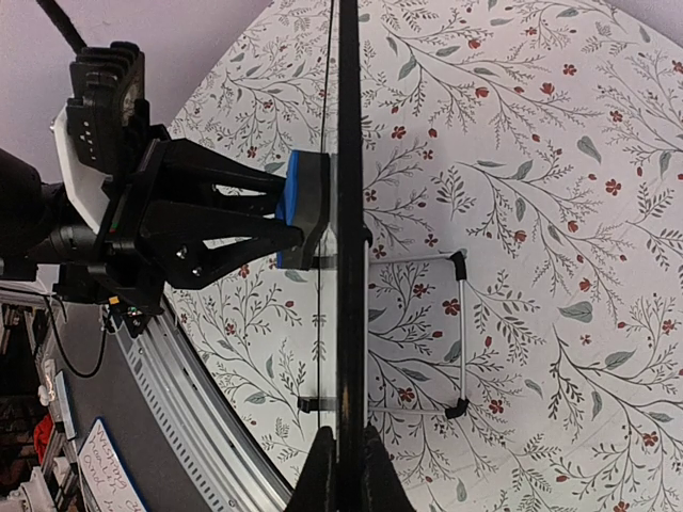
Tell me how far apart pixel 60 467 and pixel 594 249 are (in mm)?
1095

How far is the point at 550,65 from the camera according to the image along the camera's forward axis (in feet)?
1.055

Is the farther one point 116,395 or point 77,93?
point 116,395

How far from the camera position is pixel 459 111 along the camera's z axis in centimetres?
36.0

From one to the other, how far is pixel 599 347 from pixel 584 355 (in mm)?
16

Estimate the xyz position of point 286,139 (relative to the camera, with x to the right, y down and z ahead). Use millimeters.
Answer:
(-74, -150, 455)

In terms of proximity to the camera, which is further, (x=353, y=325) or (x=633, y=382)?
(x=633, y=382)

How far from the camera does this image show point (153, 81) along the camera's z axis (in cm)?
55.4

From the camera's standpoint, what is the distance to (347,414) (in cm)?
7.1

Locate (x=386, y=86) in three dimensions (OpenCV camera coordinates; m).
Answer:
(0.052, -0.201, 0.404)

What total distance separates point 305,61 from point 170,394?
0.523 meters

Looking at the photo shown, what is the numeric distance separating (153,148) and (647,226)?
15.76 inches

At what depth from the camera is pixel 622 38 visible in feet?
0.931

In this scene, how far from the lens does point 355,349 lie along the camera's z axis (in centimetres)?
7.4

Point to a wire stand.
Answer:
[461,330]

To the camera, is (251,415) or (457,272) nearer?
(457,272)

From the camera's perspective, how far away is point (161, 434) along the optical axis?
18.34 inches

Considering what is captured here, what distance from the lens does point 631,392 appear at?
0.791 feet

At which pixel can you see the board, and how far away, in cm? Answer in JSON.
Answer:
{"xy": [348, 128], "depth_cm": 8.5}
